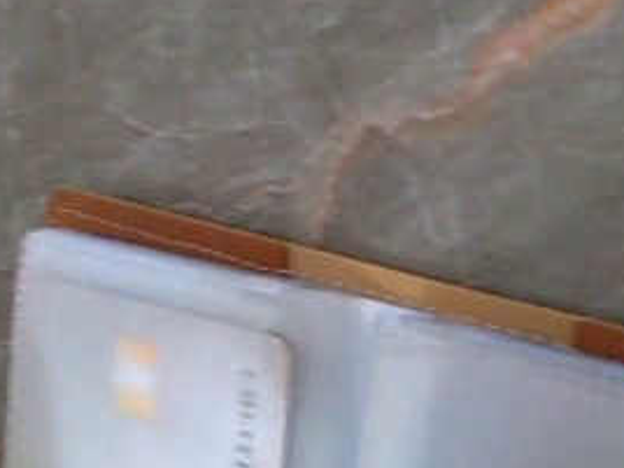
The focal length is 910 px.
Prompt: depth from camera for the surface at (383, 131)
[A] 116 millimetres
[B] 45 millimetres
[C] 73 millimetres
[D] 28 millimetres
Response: [A]

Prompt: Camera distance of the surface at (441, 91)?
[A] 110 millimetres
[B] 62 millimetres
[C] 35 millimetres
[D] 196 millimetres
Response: [A]

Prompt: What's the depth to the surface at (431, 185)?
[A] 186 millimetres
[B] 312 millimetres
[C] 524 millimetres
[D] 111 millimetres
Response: [D]

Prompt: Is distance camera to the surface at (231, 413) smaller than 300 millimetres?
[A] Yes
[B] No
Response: [A]

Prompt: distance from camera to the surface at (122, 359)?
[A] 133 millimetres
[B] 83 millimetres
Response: [A]

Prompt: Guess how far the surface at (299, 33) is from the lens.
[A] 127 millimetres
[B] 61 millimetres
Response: [A]

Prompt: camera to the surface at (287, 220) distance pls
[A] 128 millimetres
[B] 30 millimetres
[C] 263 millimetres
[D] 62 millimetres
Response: [A]

